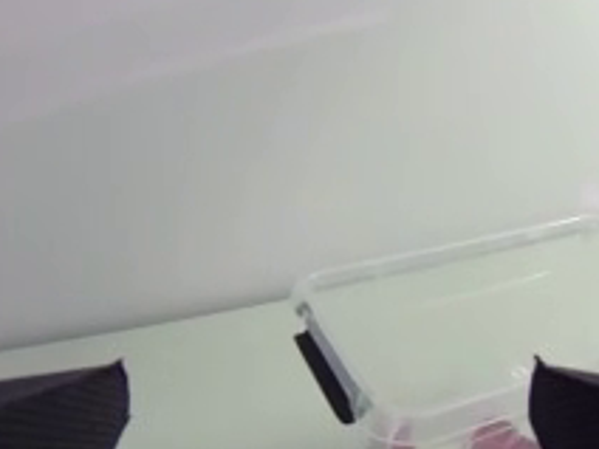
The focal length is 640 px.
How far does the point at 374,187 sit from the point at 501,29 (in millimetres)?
272

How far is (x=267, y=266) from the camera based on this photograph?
80.9cm

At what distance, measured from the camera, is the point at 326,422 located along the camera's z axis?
57.4 cm

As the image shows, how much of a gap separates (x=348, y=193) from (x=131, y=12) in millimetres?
347

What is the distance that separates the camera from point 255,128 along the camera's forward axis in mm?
749

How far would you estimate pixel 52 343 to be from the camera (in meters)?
0.747

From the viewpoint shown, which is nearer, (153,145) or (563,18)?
(153,145)

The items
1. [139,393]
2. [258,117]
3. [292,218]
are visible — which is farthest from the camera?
[292,218]

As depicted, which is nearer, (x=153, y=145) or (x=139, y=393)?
(x=139, y=393)

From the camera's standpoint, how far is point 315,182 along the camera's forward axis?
0.790 metres

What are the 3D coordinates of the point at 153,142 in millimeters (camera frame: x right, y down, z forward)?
(-168, -94, 723)

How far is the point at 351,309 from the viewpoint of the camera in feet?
1.536

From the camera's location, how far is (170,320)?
79.9cm

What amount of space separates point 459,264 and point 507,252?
4.4 cm

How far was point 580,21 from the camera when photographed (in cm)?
81.5

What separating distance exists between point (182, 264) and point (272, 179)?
0.152 m

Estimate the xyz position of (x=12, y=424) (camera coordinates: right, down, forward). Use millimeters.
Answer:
(-37, 26, 74)

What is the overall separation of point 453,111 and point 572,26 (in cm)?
22.4

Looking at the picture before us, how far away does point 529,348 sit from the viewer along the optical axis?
0.518 m

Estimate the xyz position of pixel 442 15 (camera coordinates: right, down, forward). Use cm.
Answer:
(17.8, -26.3, 76.2)

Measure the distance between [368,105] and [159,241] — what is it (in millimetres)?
304

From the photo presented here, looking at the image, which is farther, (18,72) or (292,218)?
(292,218)

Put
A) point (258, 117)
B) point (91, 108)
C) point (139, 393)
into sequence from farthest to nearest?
point (258, 117) > point (91, 108) > point (139, 393)
